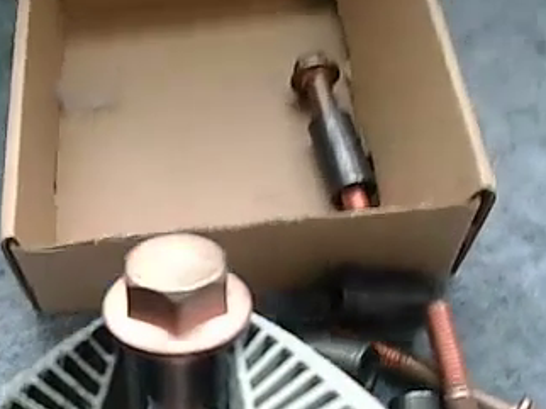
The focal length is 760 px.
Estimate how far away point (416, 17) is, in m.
0.277
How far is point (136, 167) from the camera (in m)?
0.307
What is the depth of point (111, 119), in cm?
32.0
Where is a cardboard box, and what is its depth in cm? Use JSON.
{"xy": [167, 19], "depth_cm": 34.9}
